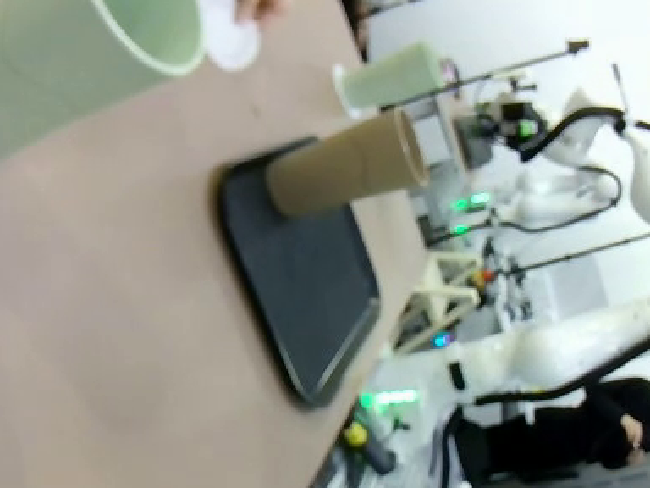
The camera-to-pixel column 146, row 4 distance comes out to 28 cm.
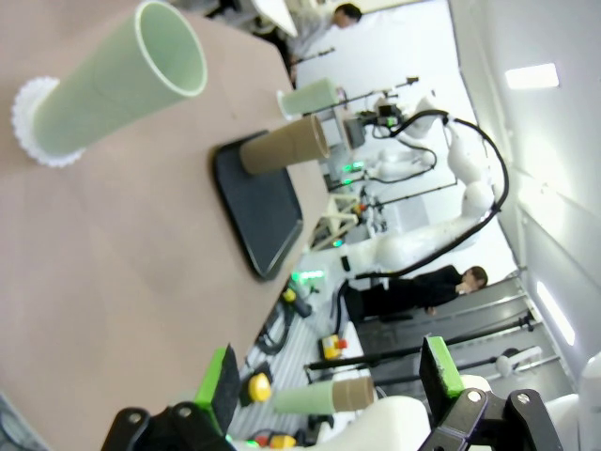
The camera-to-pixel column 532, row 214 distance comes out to 308 cm.
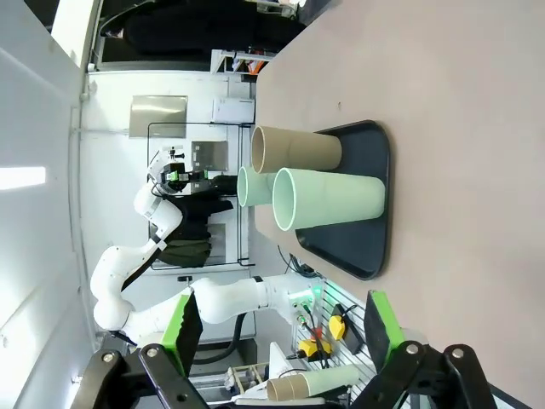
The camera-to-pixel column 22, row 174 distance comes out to 205 cm.
